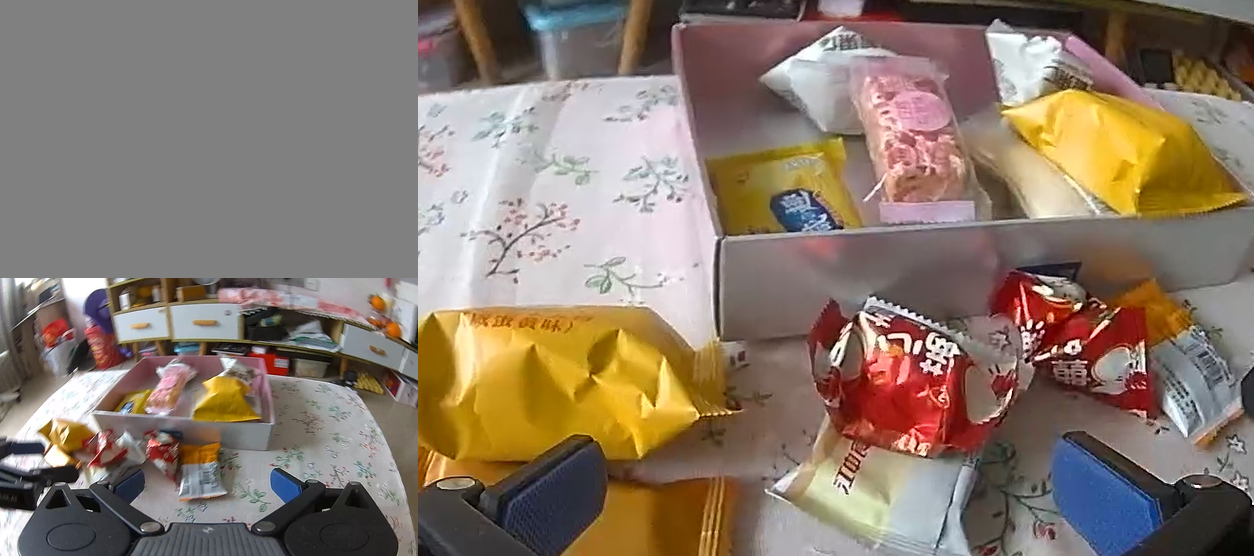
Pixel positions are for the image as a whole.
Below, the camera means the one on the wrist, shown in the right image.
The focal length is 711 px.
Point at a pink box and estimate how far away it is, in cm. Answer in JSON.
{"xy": [984, 261], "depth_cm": 25.3}
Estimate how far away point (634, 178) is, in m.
0.33
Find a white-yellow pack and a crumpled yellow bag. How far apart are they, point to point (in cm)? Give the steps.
White-yellow pack: at (889, 497), depth ~ 19.6 cm
Crumpled yellow bag: at (528, 384), depth ~ 18.0 cm
Difference across the image ~ 10.5 cm
Depth difference = 19.6 - 18.0 = 1.6 cm
Distance = sqrt(difference across the image**2 + depth difference**2) = sqrt(10.5**2 + 1.6**2) = 10.6 cm
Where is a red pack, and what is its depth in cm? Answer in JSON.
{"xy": [908, 384], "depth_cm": 19.9}
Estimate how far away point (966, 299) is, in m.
0.26
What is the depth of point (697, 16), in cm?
99.4
